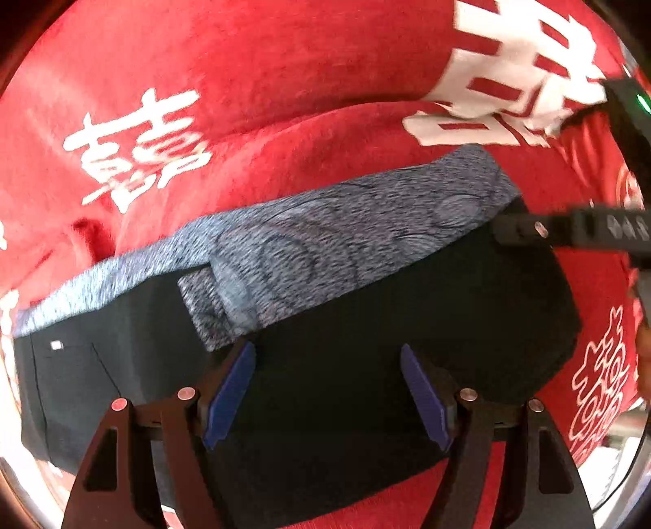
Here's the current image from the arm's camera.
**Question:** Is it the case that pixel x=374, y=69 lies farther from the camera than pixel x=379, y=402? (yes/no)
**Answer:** Yes

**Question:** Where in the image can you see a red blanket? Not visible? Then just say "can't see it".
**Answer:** x=265, y=81

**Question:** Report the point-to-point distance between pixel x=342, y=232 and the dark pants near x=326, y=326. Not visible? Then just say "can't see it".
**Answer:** ~5.0 centimeters

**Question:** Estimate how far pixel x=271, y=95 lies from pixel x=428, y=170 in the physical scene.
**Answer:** ~13.2 centimeters

